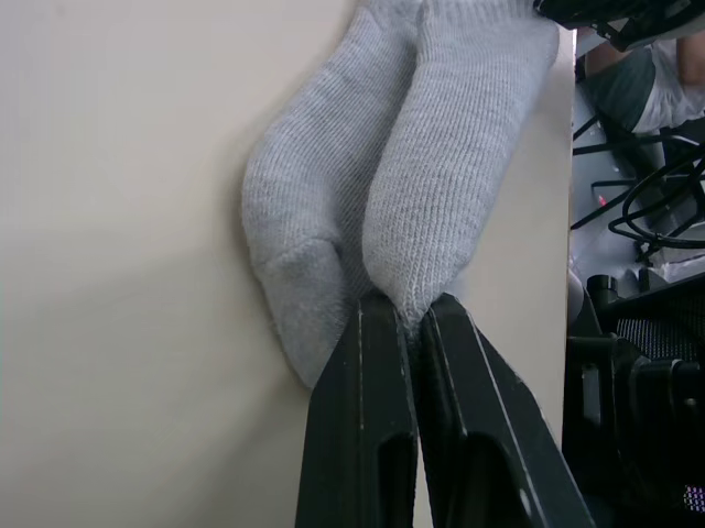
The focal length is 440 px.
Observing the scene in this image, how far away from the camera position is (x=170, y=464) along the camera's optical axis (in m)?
0.08

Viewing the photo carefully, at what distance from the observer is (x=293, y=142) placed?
10.1 centimetres

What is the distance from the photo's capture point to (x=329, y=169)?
0.10m

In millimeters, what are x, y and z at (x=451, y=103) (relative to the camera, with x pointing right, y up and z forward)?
(27, 43, 117)

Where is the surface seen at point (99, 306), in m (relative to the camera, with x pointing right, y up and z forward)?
(-0.047, -0.008, 0.081)

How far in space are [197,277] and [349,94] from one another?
0.07 m

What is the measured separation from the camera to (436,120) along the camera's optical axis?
111 millimetres

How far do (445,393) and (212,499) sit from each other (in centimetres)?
5.1

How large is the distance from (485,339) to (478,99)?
79 millimetres

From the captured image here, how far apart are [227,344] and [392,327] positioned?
3.9cm

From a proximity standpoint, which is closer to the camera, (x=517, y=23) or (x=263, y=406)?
(x=263, y=406)

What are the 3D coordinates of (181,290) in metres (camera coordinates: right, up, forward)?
(-0.035, -0.006, 0.090)

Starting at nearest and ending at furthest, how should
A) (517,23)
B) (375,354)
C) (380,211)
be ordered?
(375,354), (380,211), (517,23)

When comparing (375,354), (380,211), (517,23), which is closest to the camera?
(375,354)

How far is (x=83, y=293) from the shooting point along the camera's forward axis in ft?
0.26

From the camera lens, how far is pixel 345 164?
11.0 cm

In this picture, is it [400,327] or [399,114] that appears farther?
[399,114]

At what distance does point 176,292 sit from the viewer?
0.09m

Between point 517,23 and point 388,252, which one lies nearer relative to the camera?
point 388,252

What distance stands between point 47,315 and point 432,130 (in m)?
0.09

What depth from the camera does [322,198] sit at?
9.9cm

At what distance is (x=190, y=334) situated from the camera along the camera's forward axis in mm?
88
